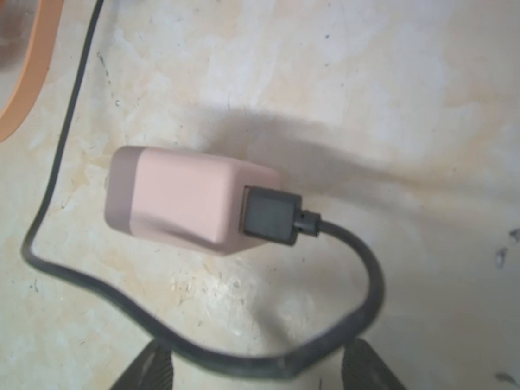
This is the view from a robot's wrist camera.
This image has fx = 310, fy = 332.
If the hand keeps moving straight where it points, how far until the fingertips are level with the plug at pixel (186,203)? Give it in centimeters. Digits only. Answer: 0.6
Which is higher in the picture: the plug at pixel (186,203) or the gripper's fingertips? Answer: the plug at pixel (186,203)
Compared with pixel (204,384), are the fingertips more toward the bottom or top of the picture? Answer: top
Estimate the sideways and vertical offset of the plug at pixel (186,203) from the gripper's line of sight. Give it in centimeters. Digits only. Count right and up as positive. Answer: (-1.9, 4.2)
